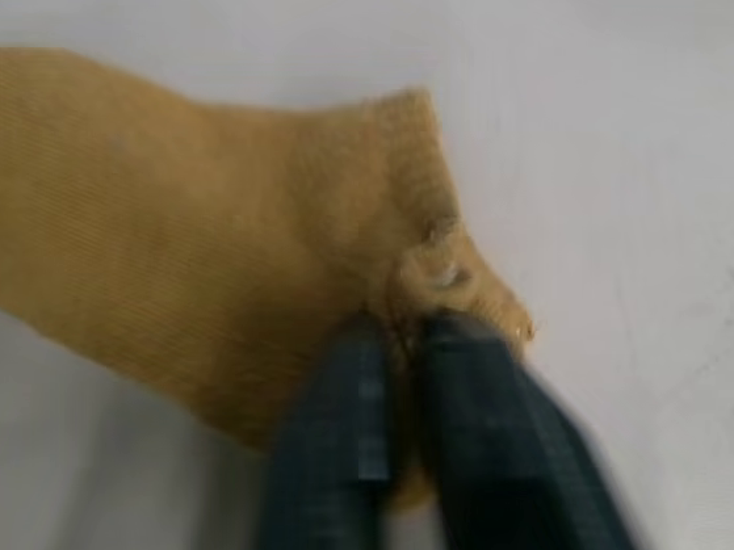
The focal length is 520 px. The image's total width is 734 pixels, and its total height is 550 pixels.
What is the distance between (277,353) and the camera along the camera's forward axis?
9.6 cm

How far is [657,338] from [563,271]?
2.4 cm

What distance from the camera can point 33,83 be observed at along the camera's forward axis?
0.11m

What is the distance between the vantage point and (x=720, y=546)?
0.09 m

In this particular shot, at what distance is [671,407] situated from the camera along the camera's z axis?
10.6cm

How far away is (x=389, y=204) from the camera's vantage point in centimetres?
10.6

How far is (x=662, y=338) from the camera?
11.4 cm

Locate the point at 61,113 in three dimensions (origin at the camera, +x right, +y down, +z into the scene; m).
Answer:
(-0.067, -0.035, 0.111)

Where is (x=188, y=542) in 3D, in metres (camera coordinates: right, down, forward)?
(-0.032, 0.049, 0.092)

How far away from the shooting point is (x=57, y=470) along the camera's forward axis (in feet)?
0.32

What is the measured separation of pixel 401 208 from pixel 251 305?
0.116 ft

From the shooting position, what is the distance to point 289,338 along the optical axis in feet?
0.32

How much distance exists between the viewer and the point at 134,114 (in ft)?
0.37

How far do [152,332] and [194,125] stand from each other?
0.05 m

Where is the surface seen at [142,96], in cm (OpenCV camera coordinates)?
(-5.2, -4.1, 11.7)

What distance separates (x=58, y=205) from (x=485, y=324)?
3.52 inches

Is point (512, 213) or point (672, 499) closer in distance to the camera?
point (672, 499)

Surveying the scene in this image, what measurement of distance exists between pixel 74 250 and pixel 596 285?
0.372 feet

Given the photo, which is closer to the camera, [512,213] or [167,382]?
[167,382]

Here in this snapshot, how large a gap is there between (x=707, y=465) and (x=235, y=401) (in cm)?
9.0
